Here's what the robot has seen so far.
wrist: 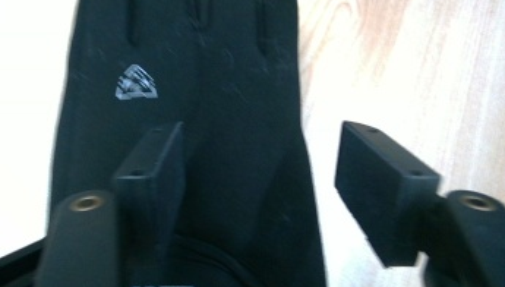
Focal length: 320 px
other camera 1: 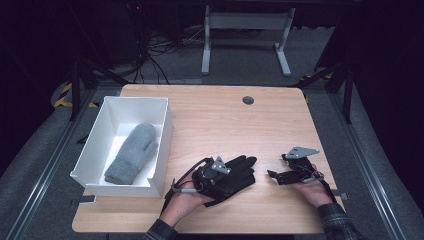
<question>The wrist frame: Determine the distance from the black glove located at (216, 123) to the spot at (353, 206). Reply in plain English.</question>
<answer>A straight line from the black glove located at (216, 123) to the spot at (353, 206) would be 68 mm long.</answer>
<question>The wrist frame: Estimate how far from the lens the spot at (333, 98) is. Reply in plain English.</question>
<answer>From the look of it, the spot at (333, 98) is 171 mm from the camera.</answer>
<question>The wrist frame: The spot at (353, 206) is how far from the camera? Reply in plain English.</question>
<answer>The spot at (353, 206) lies at roughly 97 mm from the camera.</answer>
